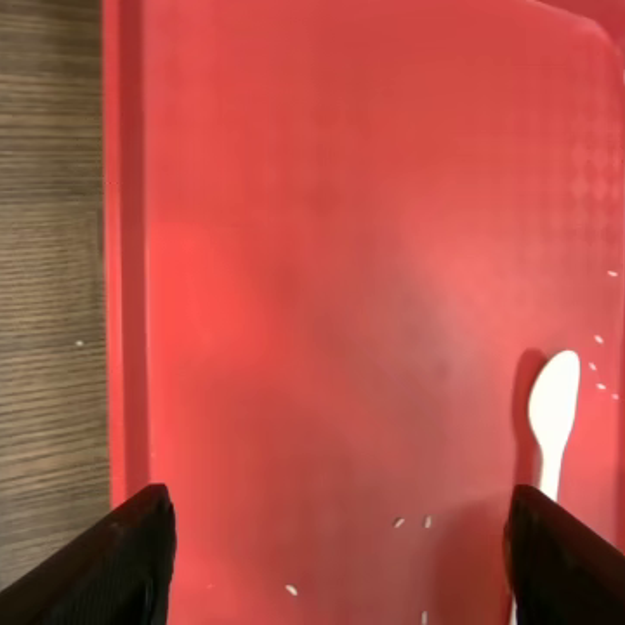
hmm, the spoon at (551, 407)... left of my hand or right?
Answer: right
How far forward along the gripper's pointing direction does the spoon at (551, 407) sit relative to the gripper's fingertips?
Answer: 17.4 cm
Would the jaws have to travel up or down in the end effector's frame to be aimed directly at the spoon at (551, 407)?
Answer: down
